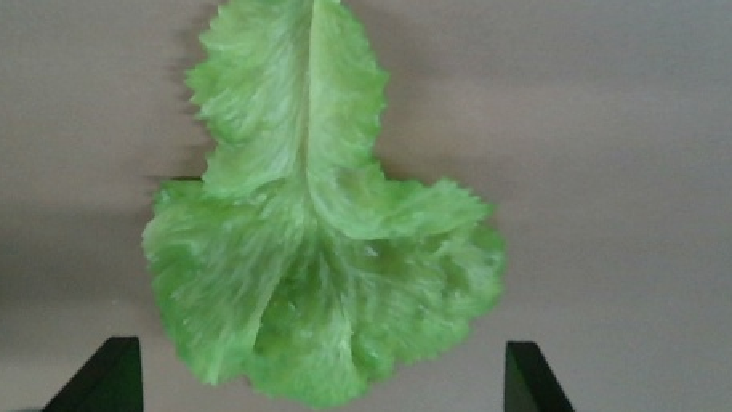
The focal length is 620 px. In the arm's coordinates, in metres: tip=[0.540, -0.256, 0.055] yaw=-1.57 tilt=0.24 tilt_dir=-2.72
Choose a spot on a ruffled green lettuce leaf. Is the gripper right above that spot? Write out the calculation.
Ruffled green lettuce leaf: pixel (309, 225)
Where the gripper would land: (320, 254)
Offset right in the image ~ -0.003 m
Offset up in the image ~ 0.011 m
Image right, in the arm's axes = (cos(yaw), sin(yaw)) = (cos(-1.57), sin(-1.57)) = (0.001, -1.000)
Image up, in the arm's axes = (-sin(yaw), cos(yaw)) = (1.000, 0.001)
Move = offset right * image right + offset up * image up = -0.003 * (0.001, -1.000) + 0.011 * (1.000, 0.001) = (0.011, 0.003) m
New position = tip + move = (0.540, -0.256) + (0.011, 0.003) = (0.551, -0.253) m
Length of the move = sqrt(0.011**2 + 0.003**2) = 0.011 m
Lined up (within 0.02 m)? 0.011 < 0.02, so yes
